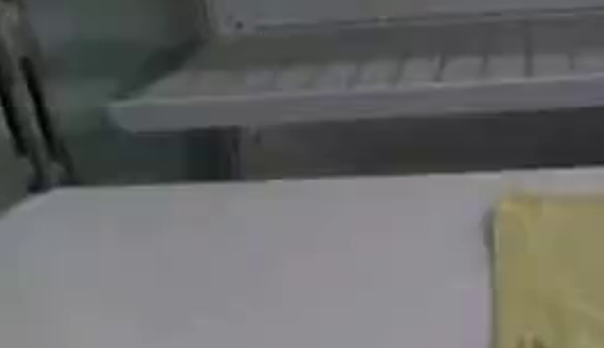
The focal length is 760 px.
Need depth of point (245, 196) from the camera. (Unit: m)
Depth: 0.521m.

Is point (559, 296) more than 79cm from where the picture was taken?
No

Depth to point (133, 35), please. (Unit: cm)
Depth: 113.7cm.

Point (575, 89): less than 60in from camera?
Yes

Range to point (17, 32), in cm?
It's 91.4cm away.

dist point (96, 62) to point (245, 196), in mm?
Roughly 588mm in a straight line.

